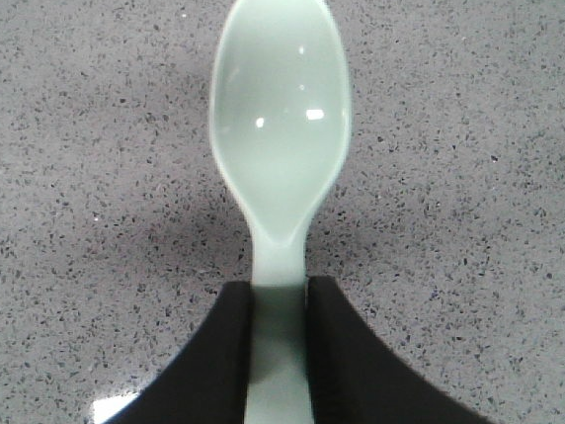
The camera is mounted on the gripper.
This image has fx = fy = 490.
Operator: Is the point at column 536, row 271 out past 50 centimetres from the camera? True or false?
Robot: false
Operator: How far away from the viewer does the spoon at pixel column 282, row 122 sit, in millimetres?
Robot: 134 millimetres
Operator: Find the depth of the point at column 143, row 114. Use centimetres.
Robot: 27.1 centimetres
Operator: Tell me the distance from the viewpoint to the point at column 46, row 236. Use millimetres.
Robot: 259 millimetres
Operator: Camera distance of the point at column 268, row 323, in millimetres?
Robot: 114 millimetres
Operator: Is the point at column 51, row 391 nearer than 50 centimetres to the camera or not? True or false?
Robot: true
